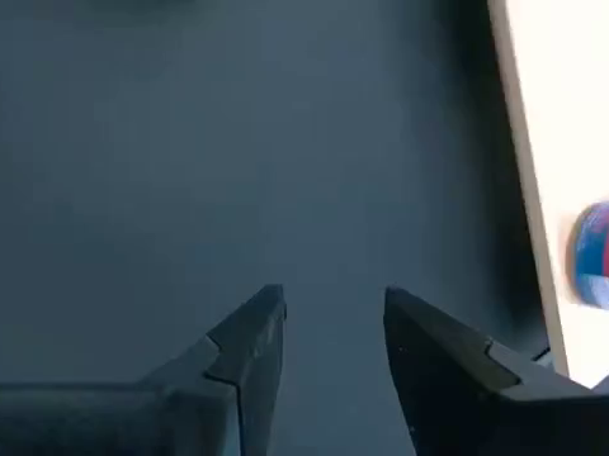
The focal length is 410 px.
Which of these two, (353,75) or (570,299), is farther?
(570,299)

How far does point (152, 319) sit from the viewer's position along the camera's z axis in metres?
0.204

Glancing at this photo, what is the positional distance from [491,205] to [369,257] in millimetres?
118

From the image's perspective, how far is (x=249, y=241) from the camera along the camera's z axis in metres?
0.226

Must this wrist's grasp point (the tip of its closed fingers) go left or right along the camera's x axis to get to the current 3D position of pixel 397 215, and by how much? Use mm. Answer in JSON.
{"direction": "right", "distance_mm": 52}

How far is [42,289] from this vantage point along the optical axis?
182 mm

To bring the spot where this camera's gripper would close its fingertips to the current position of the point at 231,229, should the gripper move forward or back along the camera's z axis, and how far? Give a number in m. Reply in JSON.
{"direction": "forward", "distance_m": 0.112}

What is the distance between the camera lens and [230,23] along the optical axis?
0.220 m

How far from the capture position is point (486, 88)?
0.310 metres

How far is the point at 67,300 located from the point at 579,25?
0.367m

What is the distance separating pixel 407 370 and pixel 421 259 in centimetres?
20.3

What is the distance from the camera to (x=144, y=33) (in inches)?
7.87

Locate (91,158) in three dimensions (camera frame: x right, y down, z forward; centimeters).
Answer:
(-10.0, -3.2, 19.1)

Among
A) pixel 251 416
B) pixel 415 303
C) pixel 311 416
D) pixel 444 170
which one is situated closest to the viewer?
pixel 251 416

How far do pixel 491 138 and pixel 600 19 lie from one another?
114mm

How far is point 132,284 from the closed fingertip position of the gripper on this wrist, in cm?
13.0

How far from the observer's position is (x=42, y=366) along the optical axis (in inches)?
7.19

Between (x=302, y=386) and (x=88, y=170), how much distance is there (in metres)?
0.165

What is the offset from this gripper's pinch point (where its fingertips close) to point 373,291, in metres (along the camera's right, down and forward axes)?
(0.035, 0.022, 0.155)

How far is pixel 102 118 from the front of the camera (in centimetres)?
19.2

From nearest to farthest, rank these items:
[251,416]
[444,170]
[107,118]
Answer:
[251,416] < [107,118] < [444,170]

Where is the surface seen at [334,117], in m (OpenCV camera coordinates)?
(0.018, -0.067, 0.250)

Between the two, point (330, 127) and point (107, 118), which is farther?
point (330, 127)

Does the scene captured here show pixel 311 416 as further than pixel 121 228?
Yes

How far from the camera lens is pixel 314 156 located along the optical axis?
24.4 centimetres

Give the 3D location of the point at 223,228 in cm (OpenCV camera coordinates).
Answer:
(-4.3, 0.0, 22.0)

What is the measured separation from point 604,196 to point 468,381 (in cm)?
31.7
